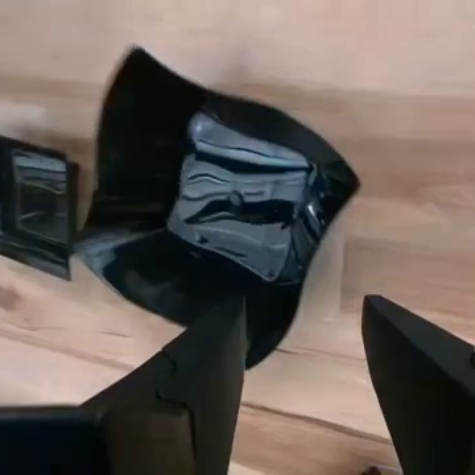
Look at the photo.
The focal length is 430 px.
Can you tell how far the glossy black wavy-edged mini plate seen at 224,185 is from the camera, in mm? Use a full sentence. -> The glossy black wavy-edged mini plate seen at 224,185 has a depth from the camera of 155 millimetres.
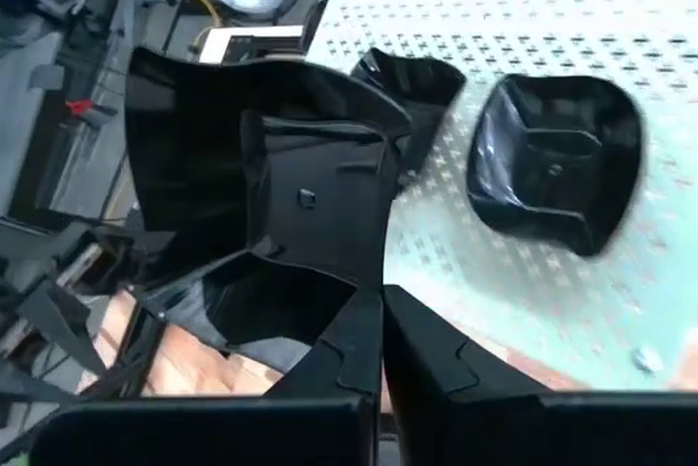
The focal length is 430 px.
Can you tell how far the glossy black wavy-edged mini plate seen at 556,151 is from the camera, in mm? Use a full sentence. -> The glossy black wavy-edged mini plate seen at 556,151 has a depth from the camera of 236 millimetres.
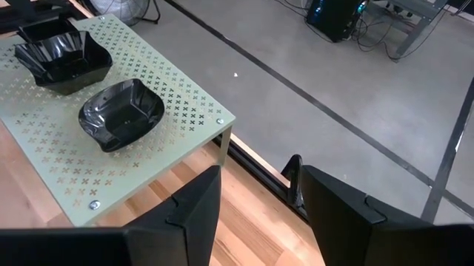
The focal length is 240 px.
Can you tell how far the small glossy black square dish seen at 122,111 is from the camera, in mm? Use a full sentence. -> The small glossy black square dish seen at 122,111 has a depth from the camera of 295 millimetres.
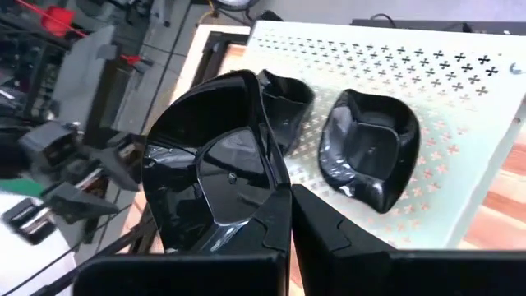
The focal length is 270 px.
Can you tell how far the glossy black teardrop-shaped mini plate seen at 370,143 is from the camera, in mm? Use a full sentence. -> The glossy black teardrop-shaped mini plate seen at 370,143 has a depth from the camera of 238 millimetres.
